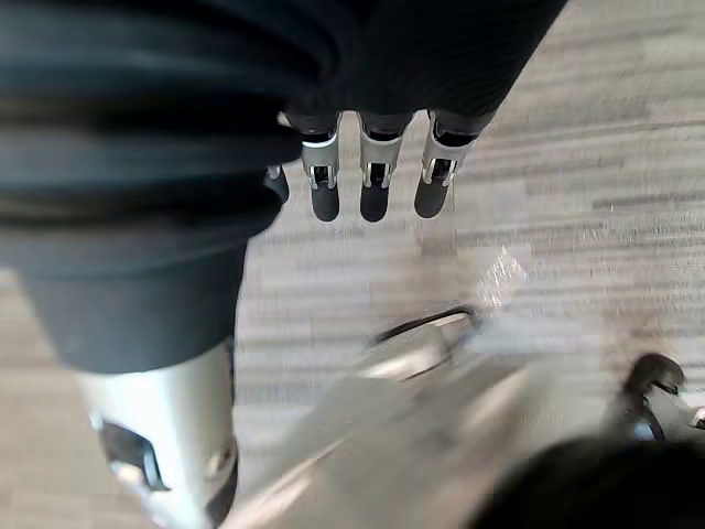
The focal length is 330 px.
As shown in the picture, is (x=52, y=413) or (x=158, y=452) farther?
(x=52, y=413)

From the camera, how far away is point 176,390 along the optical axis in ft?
0.223

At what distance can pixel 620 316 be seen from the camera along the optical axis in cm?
52.5

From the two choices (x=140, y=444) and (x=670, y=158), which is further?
(x=670, y=158)

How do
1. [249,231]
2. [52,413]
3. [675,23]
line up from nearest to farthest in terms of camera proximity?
[249,231], [675,23], [52,413]

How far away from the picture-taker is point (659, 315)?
1.694 feet

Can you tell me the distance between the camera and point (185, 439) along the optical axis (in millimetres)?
73

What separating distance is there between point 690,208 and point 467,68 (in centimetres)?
67.3

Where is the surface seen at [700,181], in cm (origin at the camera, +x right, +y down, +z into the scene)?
(55.2, -14.9, 50.3)

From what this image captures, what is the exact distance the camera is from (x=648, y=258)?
51.7cm

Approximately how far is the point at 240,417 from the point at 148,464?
65.0 cm

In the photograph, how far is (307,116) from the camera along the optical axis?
0.086 metres

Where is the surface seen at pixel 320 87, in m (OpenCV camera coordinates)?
(-0.005, -0.036, 0.063)

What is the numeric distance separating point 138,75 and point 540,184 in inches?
24.54

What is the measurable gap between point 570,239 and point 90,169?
63.4 centimetres

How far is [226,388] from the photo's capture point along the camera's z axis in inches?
3.05

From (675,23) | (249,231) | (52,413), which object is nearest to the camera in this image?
(249,231)

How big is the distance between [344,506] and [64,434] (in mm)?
820

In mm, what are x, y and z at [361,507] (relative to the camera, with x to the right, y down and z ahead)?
(9, 118, 171)

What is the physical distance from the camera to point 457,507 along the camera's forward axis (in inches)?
6.02

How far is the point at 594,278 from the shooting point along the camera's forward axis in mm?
530

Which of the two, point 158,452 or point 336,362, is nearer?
point 158,452

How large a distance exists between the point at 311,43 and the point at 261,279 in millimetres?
618
